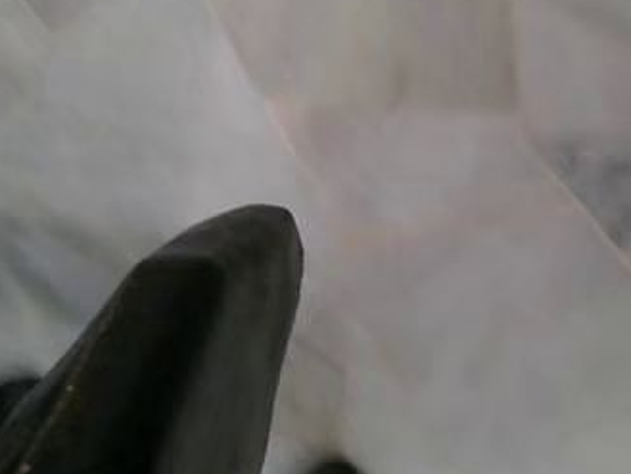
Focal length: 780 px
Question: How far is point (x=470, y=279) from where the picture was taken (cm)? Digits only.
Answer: 64.6

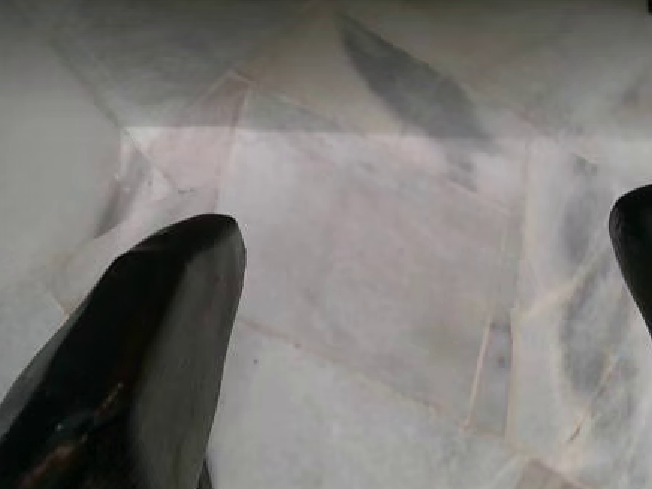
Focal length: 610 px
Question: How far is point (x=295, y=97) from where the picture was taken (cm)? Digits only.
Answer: 64.8

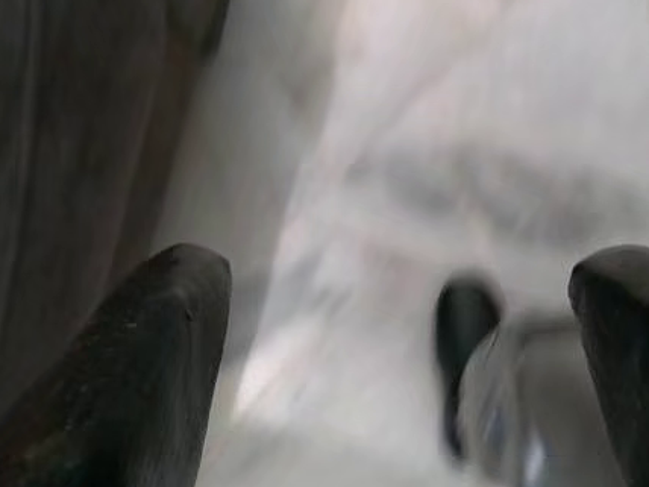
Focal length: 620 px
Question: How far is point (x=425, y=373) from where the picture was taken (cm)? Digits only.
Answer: 63.4

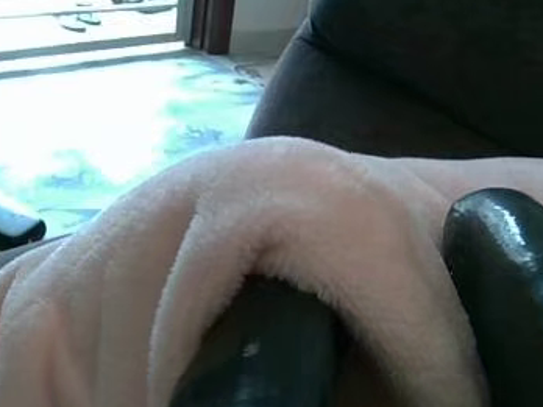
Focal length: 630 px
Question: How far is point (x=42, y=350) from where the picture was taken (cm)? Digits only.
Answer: 10.2

